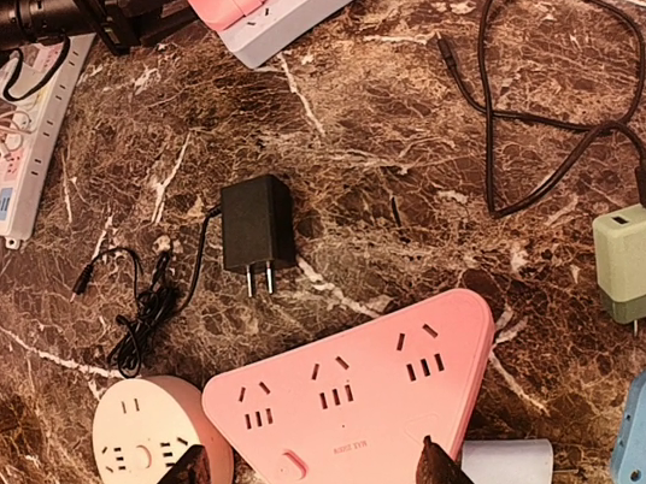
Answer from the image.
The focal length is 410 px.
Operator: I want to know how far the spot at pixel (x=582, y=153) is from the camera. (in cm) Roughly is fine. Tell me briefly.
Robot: Looking through the camera, the spot at pixel (x=582, y=153) is about 18 cm away.
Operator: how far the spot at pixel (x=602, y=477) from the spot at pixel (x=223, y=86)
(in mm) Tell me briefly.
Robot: From the spot at pixel (x=602, y=477) to the spot at pixel (x=223, y=86) it is 341 mm.
